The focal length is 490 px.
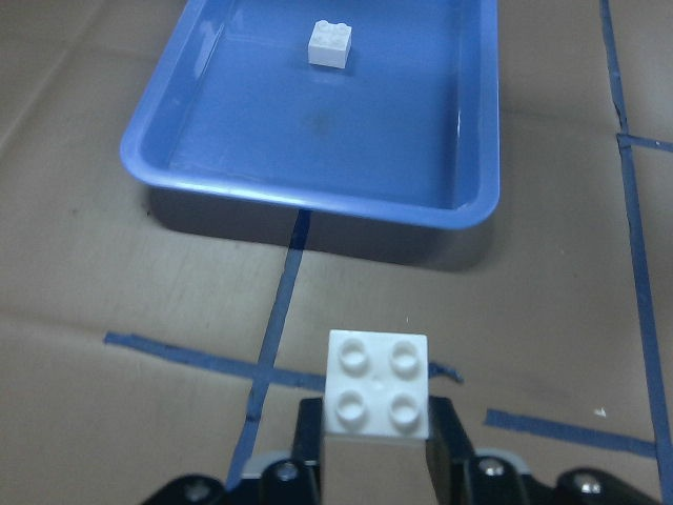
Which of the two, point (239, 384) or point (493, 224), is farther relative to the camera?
point (493, 224)

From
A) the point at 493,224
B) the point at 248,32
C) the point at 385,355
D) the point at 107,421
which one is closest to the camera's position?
the point at 385,355

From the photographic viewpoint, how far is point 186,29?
1.315 feet

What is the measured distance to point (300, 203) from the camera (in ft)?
1.047

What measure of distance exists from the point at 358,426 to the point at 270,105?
31.6 centimetres

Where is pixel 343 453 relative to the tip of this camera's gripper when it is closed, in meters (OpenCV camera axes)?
(-0.009, 0.056, 0.116)

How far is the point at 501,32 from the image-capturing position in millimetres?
460

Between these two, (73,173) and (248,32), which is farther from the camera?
(248,32)

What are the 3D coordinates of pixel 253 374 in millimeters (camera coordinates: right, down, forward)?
(-51, 73, 296)

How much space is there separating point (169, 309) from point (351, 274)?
0.120m

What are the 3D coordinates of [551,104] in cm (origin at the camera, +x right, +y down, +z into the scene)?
(18.1, -12.6, 41.6)

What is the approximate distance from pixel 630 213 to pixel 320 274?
23.7 centimetres

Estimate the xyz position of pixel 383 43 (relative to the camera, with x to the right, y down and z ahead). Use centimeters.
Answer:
(4.1, -19.0, 44.6)

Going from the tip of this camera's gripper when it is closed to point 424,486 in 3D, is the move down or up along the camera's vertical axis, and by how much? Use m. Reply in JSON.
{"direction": "down", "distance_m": 0.071}

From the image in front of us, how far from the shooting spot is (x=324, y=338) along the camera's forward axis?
309 millimetres

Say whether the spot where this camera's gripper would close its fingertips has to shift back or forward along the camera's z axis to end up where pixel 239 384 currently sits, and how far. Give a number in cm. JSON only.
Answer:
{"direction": "forward", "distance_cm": 13.3}

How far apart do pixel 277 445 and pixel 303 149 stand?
0.712 ft

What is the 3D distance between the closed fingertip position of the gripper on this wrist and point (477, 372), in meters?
0.160

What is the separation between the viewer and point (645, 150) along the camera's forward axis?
0.395 metres

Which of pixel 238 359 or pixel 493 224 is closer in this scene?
pixel 238 359

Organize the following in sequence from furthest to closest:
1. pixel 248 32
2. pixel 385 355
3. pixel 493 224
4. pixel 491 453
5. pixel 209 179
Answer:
pixel 248 32
pixel 493 224
pixel 209 179
pixel 385 355
pixel 491 453

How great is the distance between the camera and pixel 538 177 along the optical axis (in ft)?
1.239

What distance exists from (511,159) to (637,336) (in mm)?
156

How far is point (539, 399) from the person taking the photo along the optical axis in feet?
0.966

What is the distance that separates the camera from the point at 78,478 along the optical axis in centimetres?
26.6

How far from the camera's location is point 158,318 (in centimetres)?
31.1

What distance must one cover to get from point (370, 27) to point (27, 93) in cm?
30.3
